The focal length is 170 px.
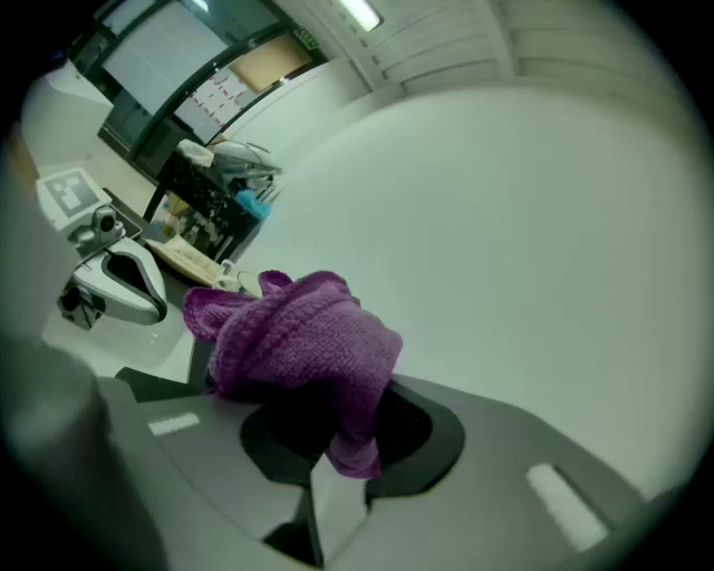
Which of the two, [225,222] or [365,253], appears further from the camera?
[225,222]

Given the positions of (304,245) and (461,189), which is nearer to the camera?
(461,189)

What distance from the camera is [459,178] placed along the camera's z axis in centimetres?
21.8

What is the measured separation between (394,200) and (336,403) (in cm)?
30.0

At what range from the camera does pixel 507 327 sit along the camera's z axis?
10.6 cm

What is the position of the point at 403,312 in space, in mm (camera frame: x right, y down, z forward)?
(45, 28, 164)

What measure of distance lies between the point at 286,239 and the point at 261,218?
422 mm

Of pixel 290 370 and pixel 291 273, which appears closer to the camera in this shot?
pixel 290 370

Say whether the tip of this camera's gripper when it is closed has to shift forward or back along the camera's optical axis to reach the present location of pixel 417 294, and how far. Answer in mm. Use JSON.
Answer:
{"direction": "forward", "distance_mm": 59}

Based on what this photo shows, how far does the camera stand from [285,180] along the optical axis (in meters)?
1.146

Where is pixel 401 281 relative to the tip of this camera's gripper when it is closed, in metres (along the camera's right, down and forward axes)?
(0.054, -0.057, 0.078)

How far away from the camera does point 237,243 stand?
70.6 centimetres

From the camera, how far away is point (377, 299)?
7.45 inches

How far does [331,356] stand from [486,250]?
0.173 m

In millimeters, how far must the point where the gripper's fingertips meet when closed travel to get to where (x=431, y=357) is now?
72

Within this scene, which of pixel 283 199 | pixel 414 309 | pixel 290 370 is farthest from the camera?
pixel 283 199

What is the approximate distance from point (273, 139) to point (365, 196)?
1.646 metres

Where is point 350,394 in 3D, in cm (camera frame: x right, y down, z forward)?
(-0.4, 5.2, 7.2)

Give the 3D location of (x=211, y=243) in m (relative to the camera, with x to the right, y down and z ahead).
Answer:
(-1.145, -0.321, 1.047)

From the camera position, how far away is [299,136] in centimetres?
128.3

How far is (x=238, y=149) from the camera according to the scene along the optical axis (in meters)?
0.647

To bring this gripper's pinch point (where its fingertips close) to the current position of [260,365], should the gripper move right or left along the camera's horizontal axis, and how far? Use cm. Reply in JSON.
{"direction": "left", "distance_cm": 3.5}

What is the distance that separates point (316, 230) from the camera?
0.375m

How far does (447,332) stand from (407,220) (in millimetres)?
167

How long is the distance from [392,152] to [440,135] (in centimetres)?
14.3

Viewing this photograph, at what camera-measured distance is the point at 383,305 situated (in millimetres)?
181

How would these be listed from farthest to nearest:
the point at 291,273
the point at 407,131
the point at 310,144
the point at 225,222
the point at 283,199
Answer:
1. the point at 310,144
2. the point at 283,199
3. the point at 225,222
4. the point at 407,131
5. the point at 291,273
